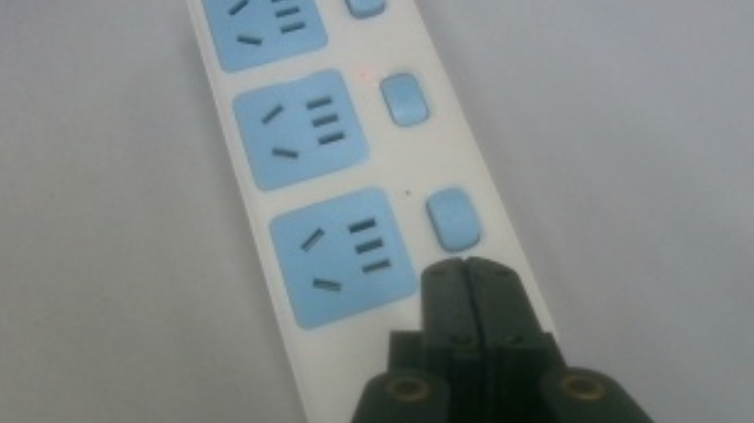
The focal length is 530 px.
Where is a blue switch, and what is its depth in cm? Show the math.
Pixel: (449, 206)
Endpoints: (433, 227), (472, 213)
Size in pixels = sqrt((472 - 433)^2 + (227 - 213)^2) = 41 px
True size ≈ 1.2 cm
Depth = focal length * true size / size in pixels = 530 * 1.2 / 41 = 15.5 cm
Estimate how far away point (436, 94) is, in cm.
16.6
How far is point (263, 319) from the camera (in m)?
0.172
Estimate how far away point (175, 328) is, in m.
0.170
